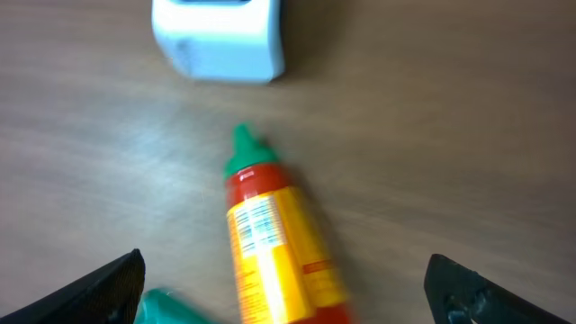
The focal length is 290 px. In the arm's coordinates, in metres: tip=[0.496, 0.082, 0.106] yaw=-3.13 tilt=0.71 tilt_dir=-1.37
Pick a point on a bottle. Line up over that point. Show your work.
Bottle: pixel (291, 291)
Where the gripper would land: (308, 255)
Offset right in the picture ≈ -0.009 m
Offset up in the picture ≈ -0.019 m
Picture right, in the arm's axes = (cos(yaw), sin(yaw)) = (cos(-3.13), sin(-3.13)) = (-1.000, -0.012)
Picture up, in the arm's axes = (-sin(yaw), cos(yaw)) = (0.012, -1.000)
Move = offset right × picture right + offset up × picture up = -0.009 × (-1.000, -0.012) + (-0.019) × (0.012, -1.000) = (0.009, 0.019) m
New position = tip + move = (0.496, 0.082) + (0.009, 0.019) = (0.505, 0.101) m
Distance to move = √(0.009² + 0.019²) = 0.021 m
Lined up before the move (within 0.02 m)? 0.021 ≥ 0.02, so no
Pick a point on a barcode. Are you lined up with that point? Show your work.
Barcode: pixel (256, 214)
Where the gripper would land: (308, 255)
Offset right in the picture ≈ -0.032 m
Offset up in the picture ≈ 0.024 m
Picture right, in the arm's axes = (cos(yaw), sin(yaw)) = (cos(-3.13), sin(-3.13)) = (-1.000, -0.012)
Picture up, in the arm's axes = (-sin(yaw), cos(yaw)) = (0.012, -1.000)
Move = offset right × picture right + offset up × picture up = -0.032 × (-1.000, -0.012) + 0.024 × (0.012, -1.000) = (0.032, -0.024) m
New position = tip + move = (0.496, 0.082) + (0.032, -0.024) = (0.528, 0.058) m
Distance to move = √(0.032² + (-0.024)²) = 0.040 m
Lined up (within 0.02 m)? 0.040 ≥ 0.02, so no
